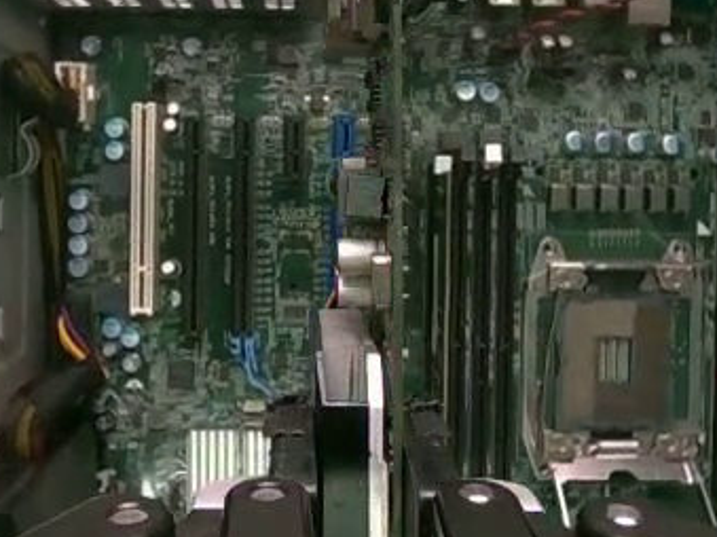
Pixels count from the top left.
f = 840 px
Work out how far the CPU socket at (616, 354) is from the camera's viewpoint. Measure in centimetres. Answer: Depth: 36.3 centimetres.
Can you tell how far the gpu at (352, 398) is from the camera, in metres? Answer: That's 0.143 metres.
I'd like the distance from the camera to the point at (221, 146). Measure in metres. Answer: I'd say 0.340 metres.
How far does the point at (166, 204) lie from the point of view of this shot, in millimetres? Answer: About 339 millimetres from the camera.
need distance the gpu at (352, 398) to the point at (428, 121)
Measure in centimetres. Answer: It comes to 22.3 centimetres.
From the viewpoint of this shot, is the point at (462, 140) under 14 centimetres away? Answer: no
